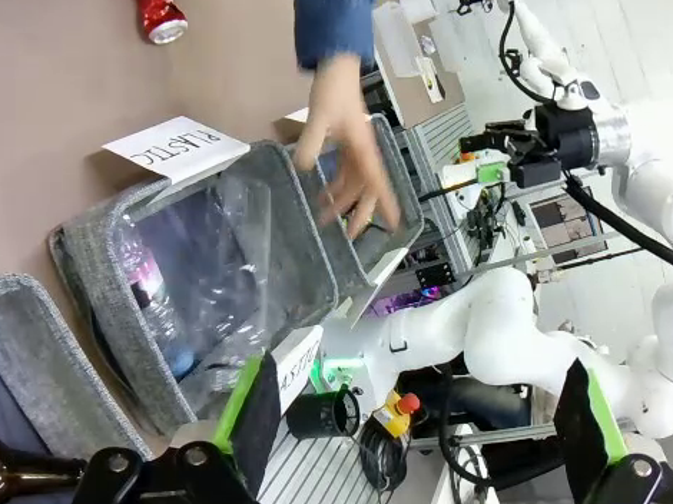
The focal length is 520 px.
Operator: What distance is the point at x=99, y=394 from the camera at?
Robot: ~33.1 centimeters
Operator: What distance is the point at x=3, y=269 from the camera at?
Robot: ~37.7 centimeters
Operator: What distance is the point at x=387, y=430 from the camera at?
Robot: ~103.4 centimeters
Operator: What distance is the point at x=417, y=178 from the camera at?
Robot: ~195.7 centimeters
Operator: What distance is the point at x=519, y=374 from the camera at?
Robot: ~75.7 centimeters
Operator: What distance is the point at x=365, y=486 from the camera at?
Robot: ~99.5 centimeters
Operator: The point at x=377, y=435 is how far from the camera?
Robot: ~104.1 centimeters
